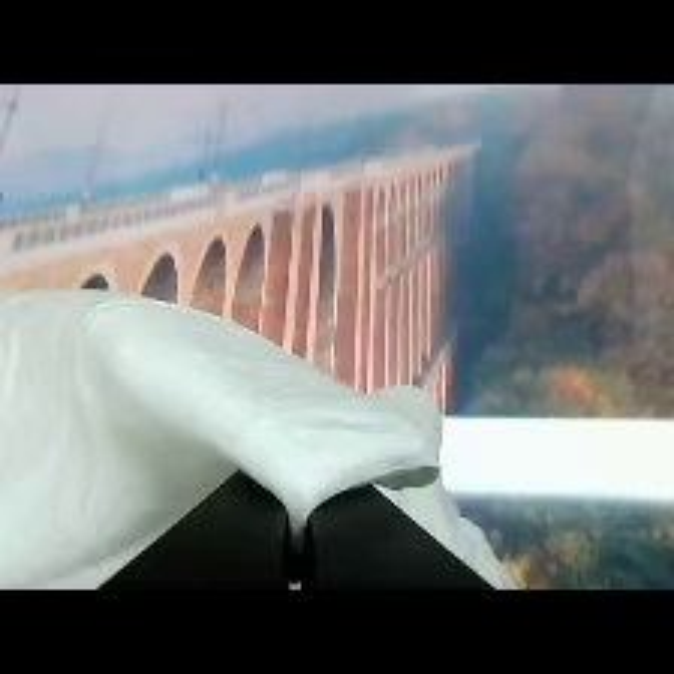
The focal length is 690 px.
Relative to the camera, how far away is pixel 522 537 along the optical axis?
49.0 cm

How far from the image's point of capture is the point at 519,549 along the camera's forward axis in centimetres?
48.6

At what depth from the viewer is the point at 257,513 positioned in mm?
123

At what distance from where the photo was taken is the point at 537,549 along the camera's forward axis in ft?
1.587

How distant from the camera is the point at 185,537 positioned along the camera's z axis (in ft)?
0.366

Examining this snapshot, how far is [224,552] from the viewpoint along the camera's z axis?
107 millimetres

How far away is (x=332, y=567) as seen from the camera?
0.109m

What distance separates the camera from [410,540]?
0.115 meters

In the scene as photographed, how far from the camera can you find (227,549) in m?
0.108
